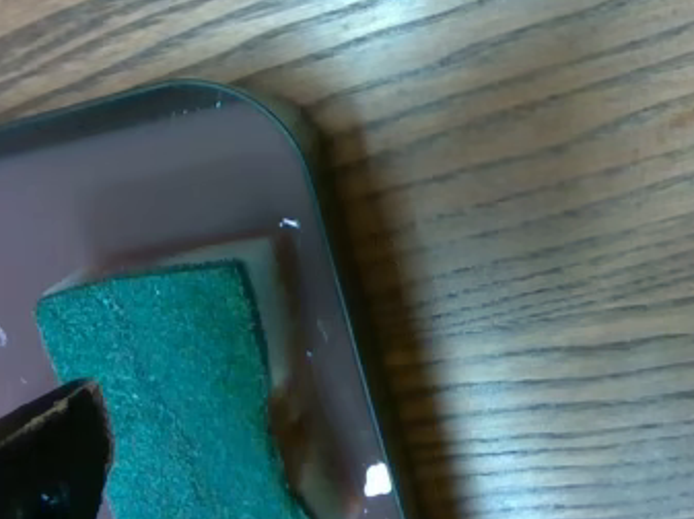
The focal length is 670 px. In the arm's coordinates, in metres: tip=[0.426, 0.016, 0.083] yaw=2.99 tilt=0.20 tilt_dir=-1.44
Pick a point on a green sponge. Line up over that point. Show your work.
Green sponge: pixel (151, 332)
Going straight down, the gripper lands at: (446, 224)
Error right in the image ≈ -0.069 m
Error up in the image ≈ -0.019 m
Image right, in the arm's axes = (cos(yaw), sin(yaw)) = (cos(2.99), sin(2.99)) = (-0.989, 0.151)
Image up, in the arm's axes = (-sin(yaw), cos(yaw)) = (-0.151, -0.989)
Move = error right · image right + error up · image up = -0.069 · (-0.989, 0.151) + (-0.019) · (-0.151, -0.989) = (0.071, 0.008) m
New position = tip + move = (0.426, 0.016) + (0.071, 0.008) = (0.497, 0.024) m
Length of the move = √(0.071² + 0.008²) = 0.071 m
Lined up before moving (within 0.02 m)? 0.071 ≥ 0.02, so no
